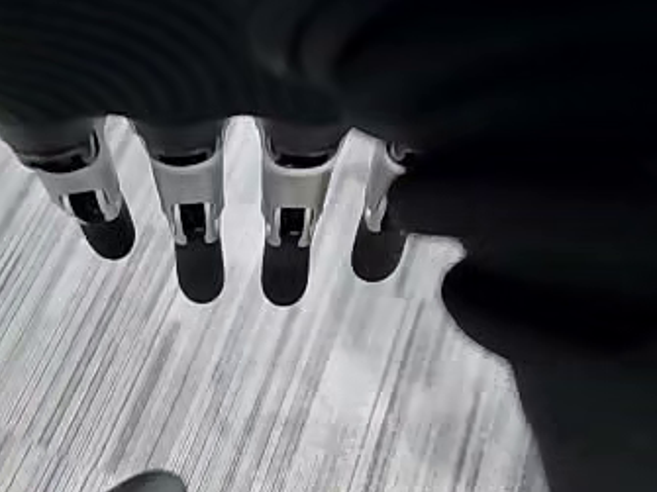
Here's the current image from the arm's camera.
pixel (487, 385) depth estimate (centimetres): 70
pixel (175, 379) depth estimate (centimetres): 57
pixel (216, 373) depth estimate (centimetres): 59
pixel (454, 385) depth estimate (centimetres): 69
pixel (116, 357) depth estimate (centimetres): 55
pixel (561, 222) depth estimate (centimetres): 10
